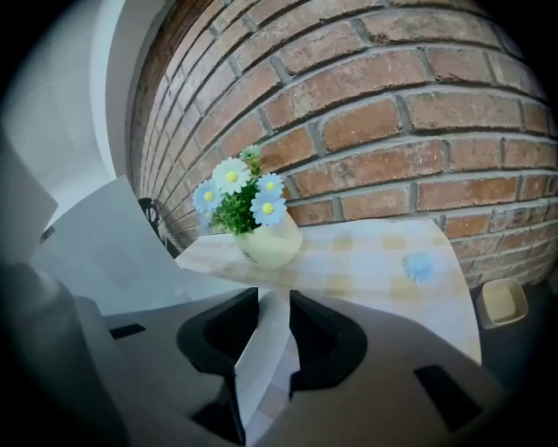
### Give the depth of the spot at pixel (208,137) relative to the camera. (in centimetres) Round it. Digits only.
24

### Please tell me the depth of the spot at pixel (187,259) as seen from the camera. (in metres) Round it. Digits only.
0.43

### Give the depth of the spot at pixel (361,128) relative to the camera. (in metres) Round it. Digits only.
0.13

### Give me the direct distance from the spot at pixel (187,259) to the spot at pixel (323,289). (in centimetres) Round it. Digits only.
49

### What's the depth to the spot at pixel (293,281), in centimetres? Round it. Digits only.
18

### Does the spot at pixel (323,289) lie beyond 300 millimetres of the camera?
No

